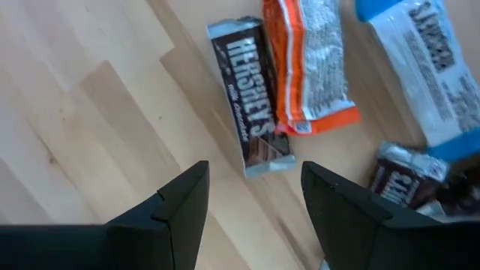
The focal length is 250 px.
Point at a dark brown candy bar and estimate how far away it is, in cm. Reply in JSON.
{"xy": [237, 34], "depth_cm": 12.3}
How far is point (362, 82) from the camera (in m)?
0.126
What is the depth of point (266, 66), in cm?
12.7
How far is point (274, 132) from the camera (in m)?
0.134
